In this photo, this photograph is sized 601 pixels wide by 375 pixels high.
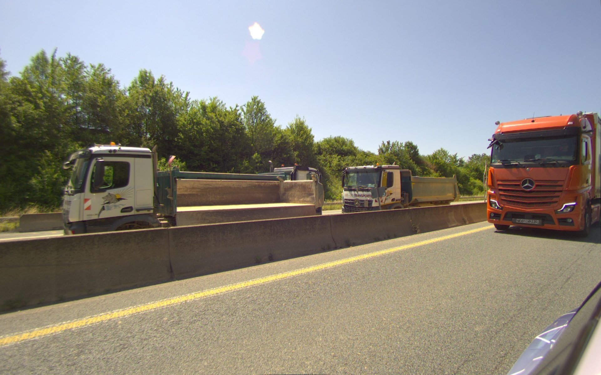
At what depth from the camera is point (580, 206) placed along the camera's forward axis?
8.93 m

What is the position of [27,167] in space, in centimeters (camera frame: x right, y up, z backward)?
(-2002, 119, -2313)

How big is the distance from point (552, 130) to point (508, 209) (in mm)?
2616

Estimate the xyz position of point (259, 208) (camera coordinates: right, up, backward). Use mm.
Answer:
(-1348, -844, -11212)

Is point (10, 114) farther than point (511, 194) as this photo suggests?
Yes

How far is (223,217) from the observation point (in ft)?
33.5

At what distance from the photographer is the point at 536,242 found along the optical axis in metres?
8.39

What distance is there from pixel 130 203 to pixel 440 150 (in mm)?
74002

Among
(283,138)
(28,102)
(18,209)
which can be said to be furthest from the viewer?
(283,138)

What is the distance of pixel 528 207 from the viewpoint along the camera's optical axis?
977 cm

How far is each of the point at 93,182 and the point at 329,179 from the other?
37.8 meters

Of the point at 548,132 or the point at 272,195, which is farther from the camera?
the point at 272,195

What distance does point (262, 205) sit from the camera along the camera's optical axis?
1241 cm

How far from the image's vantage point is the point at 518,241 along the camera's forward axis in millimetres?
8384

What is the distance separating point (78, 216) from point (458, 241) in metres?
10.0

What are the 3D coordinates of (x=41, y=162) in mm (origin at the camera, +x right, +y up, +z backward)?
(-18575, 1497, -22635)

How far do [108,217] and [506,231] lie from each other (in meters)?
12.2

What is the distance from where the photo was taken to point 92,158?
805cm

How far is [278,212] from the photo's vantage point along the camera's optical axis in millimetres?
11718

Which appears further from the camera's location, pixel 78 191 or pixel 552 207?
pixel 552 207

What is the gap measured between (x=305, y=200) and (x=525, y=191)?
7.86m

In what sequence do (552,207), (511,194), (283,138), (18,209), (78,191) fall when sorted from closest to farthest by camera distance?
(78,191) < (552,207) < (511,194) < (18,209) < (283,138)

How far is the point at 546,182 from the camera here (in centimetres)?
941
